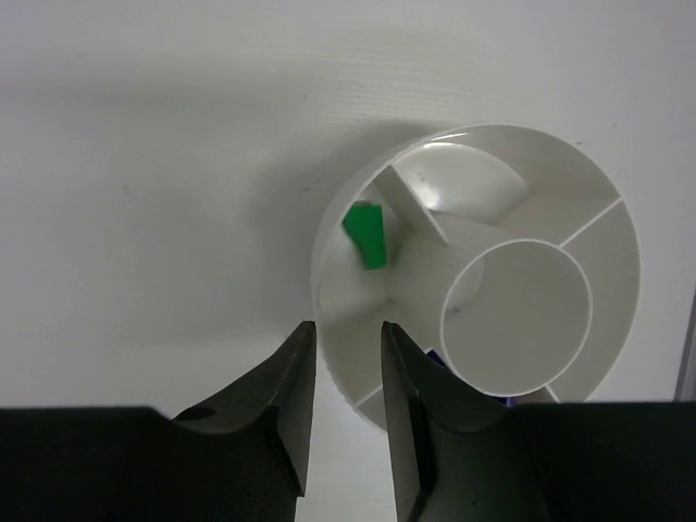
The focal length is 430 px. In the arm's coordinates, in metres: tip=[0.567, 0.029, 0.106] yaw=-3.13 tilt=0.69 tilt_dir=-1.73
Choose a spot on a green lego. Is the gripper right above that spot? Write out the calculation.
Green lego: at (367, 235)
Going straight down, the gripper lands at: (322, 267)
Offset right in the picture ≈ 0.021 m
Offset up in the picture ≈ 0.024 m
Picture right, in the arm's axes = (cos(yaw), sin(yaw)) = (cos(-3.13), sin(-3.13)) = (-1.000, -0.012)
Picture up, in the arm's axes = (-sin(yaw), cos(yaw)) = (0.012, -1.000)
Move = offset right · picture right + offset up · picture up = 0.021 · (-1.000, -0.012) + 0.024 · (0.012, -1.000) = (-0.021, -0.024) m
Goal = tip + move = (0.567, 0.029) + (-0.021, -0.024) = (0.546, 0.005) m
Distance to move = √((-0.021)² + (-0.024)²) = 0.032 m
Lined up (within 0.02 m)? 0.032 ≥ 0.02, so no
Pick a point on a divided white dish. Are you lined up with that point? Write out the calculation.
Divided white dish: at (511, 131)
Going straight down, the gripper lands at: (322, 267)
Offset right in the picture ≈ 0.074 m
Offset up in the picture ≈ 0.072 m
Picture right, in the arm's axes = (cos(yaw), sin(yaw)) = (cos(-3.13), sin(-3.13)) = (-1.000, -0.012)
Picture up, in the arm's axes = (-sin(yaw), cos(yaw)) = (0.012, -1.000)
Move = offset right · picture right + offset up · picture up = 0.074 · (-1.000, -0.012) + 0.072 · (0.012, -1.000) = (-0.073, -0.073) m
Goal = tip + move = (0.567, 0.029) + (-0.073, -0.073) = (0.494, -0.044) m
Distance to move = √((-0.073)² + (-0.073)²) = 0.103 m
Lined up (within 0.02 m)? 0.103 ≥ 0.02, so no
